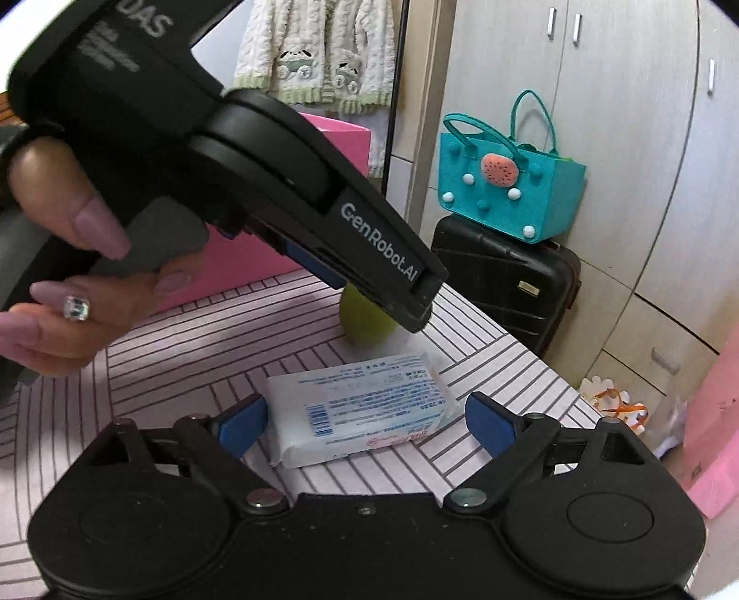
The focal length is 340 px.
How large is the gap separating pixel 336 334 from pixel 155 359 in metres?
0.12

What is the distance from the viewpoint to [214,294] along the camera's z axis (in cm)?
23.4

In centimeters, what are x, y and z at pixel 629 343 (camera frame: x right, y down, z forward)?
(68.1, 10.3, 71.4)

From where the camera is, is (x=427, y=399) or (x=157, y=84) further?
(x=427, y=399)

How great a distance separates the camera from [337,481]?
0.449 ft

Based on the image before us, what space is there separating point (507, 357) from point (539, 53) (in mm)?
870

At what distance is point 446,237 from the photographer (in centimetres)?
80.6

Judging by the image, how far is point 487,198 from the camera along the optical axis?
2.399 ft

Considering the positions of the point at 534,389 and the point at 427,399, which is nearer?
the point at 427,399

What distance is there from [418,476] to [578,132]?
86.6cm

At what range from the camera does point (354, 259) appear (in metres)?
0.09

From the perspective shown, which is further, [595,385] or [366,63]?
[366,63]

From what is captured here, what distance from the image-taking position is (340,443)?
13.7cm

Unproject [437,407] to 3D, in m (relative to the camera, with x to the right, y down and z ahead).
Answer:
(0.032, 0.050, 0.153)

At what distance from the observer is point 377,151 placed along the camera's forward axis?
1275 mm

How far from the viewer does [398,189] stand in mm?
1335

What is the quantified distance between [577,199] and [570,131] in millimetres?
175
